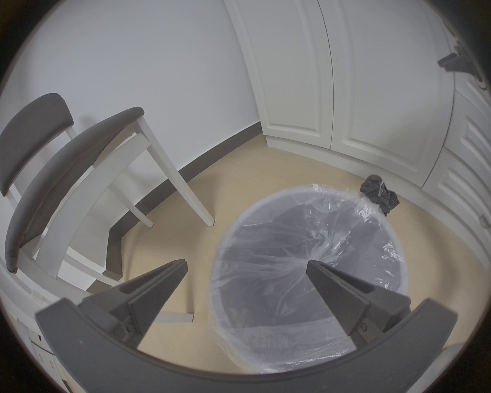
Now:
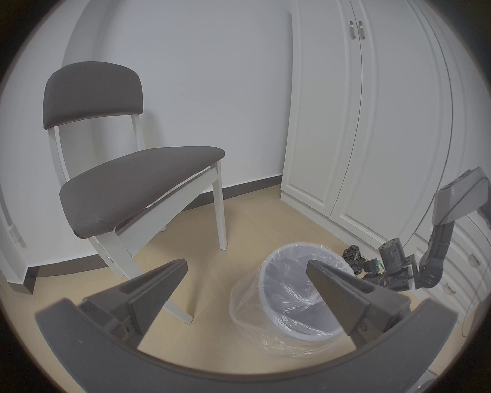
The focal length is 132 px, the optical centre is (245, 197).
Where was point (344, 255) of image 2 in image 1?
[362, 192]
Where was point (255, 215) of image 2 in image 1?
[242, 173]
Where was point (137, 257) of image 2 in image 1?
[134, 263]
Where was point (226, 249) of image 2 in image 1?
[214, 224]
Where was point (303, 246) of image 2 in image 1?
[290, 195]
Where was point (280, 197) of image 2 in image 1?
[267, 144]
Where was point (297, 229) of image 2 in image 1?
[294, 173]
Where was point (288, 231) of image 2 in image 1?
[284, 179]
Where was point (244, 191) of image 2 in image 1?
[225, 152]
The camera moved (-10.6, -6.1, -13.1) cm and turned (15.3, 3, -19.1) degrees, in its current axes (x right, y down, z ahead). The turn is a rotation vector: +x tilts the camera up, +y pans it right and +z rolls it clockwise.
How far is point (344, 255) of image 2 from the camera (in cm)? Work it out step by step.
In image 1: (362, 192)
Lens distortion: too large to triangulate
Depth ≈ 40.8 cm
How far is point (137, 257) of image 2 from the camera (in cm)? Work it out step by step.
In image 1: (134, 263)
Lens distortion: too large to triangulate
Depth ≈ 48.5 cm
